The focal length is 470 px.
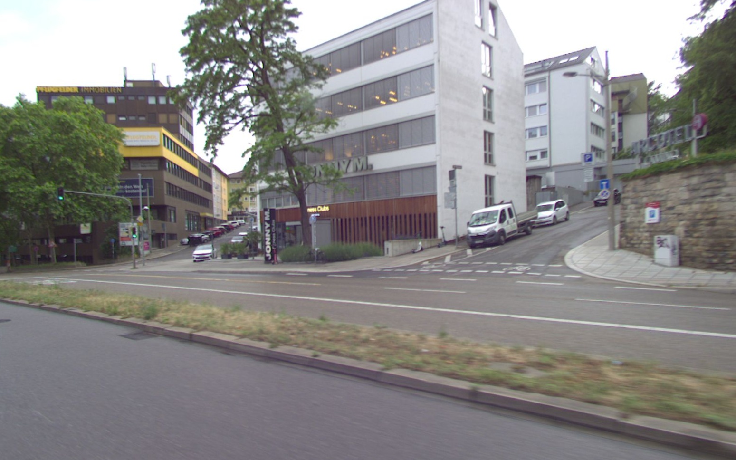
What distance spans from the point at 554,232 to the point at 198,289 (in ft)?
70.7

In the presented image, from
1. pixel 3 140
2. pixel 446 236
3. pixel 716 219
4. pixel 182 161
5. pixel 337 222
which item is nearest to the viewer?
pixel 716 219

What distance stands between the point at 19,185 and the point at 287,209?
28.2 metres

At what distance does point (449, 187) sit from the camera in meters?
32.5

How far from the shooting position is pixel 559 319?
881 centimetres

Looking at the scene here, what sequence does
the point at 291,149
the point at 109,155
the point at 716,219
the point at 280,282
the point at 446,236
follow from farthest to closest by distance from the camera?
the point at 109,155
the point at 446,236
the point at 291,149
the point at 280,282
the point at 716,219

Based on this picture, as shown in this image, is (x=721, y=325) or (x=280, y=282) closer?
(x=721, y=325)

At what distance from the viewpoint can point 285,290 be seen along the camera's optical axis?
15935mm

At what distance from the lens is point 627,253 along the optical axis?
66.1 feet

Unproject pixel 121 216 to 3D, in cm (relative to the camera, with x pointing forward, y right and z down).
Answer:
(6179, -3271, -176)

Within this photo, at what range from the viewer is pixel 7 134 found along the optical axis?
46244 millimetres

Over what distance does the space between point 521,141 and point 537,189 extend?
6175mm

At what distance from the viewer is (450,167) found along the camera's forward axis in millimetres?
32681

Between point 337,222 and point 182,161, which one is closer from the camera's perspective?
point 337,222

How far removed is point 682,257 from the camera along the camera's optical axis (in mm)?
17743

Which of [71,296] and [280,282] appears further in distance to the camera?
[280,282]

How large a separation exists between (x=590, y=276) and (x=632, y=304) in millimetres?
6362

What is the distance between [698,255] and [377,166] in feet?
71.9

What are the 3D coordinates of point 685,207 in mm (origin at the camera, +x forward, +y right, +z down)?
(17671, 11492, -767)

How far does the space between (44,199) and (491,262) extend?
45232 mm

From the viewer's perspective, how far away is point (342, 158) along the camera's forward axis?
37.5 meters

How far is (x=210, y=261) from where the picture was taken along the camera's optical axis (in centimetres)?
4004

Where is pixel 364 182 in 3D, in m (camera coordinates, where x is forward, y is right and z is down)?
(36.23, -0.26, -3.49)
